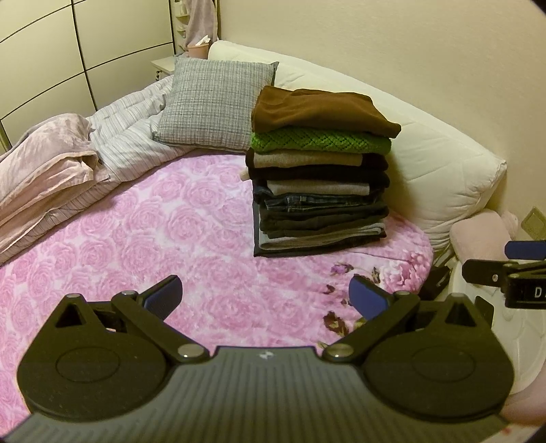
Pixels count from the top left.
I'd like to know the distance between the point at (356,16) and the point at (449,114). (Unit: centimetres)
approx. 46.7 cm
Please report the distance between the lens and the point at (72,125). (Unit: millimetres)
approx. 729 mm
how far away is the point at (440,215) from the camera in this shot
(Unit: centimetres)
approx. 62.4 cm
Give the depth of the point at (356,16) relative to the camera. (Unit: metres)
approx. 0.657 m
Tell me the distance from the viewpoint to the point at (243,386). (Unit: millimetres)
approx. 50 mm
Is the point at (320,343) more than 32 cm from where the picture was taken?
yes
